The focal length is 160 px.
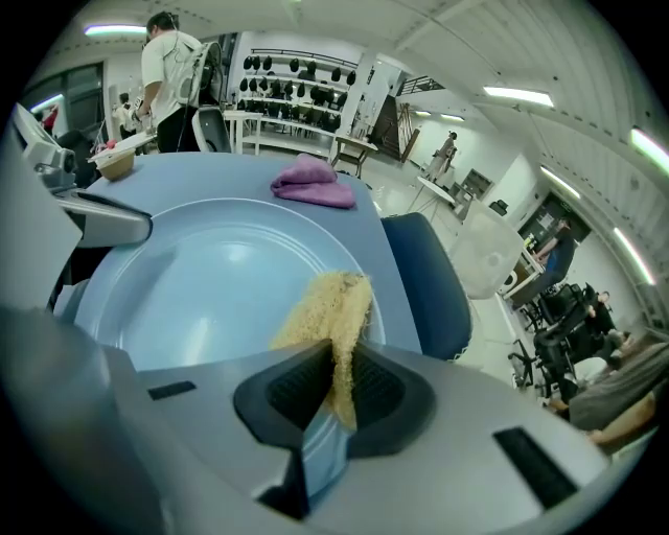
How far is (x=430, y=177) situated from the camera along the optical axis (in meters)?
3.517

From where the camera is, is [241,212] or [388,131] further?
[388,131]

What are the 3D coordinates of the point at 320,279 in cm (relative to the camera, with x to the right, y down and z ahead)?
(-1.7, 1.5, 13.0)

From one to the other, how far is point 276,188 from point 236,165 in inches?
6.48

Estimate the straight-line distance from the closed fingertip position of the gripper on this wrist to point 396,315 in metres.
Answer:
0.084

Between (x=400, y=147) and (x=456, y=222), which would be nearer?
(x=456, y=222)

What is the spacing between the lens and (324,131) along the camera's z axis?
2313 mm

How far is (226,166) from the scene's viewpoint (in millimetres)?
261

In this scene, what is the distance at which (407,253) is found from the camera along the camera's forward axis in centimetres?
24.0

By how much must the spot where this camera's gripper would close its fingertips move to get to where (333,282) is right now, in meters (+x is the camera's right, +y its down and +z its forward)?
(0.001, -0.036, 0.019)

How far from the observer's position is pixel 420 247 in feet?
0.784

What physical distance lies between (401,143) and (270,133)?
352.9 cm

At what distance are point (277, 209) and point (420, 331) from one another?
0.708ft

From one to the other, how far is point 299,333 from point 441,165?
15.689 feet

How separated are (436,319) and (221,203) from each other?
28.0cm

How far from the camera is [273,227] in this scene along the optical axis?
0.536 feet

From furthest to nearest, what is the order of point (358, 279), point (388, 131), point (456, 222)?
point (388, 131)
point (456, 222)
point (358, 279)

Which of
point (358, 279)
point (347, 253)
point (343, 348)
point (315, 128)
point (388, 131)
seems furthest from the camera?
point (388, 131)

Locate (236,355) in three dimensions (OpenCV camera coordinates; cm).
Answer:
(-7.8, 7.1, 9.4)

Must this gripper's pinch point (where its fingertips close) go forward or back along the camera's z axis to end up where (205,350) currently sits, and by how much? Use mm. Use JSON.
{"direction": "back", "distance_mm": 20}

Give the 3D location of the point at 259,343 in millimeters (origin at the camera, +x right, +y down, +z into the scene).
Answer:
(-63, 63, 105)

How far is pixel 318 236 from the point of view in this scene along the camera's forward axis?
0.517 feet

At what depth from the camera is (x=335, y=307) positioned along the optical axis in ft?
0.381

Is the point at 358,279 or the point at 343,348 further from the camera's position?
the point at 358,279

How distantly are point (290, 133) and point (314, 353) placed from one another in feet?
12.940

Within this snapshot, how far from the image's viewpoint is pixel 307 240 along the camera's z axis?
0.527 feet

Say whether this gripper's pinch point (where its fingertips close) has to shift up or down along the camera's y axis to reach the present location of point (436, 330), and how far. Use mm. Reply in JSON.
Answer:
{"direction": "down", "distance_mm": 28}
